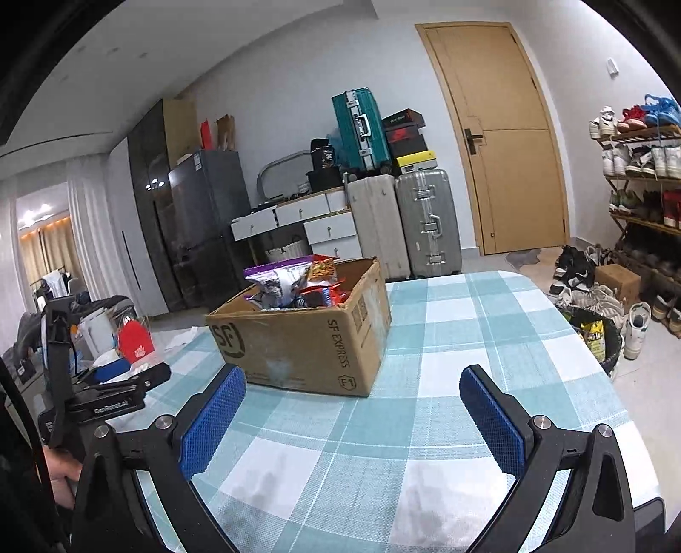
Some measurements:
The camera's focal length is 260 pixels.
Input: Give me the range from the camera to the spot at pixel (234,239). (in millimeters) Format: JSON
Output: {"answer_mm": 2014}
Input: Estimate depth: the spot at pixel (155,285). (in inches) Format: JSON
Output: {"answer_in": 96.9}
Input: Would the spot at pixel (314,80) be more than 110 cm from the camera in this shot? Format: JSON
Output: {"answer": true}
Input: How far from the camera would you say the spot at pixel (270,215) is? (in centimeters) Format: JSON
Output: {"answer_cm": 177.0}
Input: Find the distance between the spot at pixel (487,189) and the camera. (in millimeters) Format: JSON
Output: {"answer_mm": 1821}
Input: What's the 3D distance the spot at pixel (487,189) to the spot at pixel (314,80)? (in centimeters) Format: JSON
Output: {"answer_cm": 177.9}
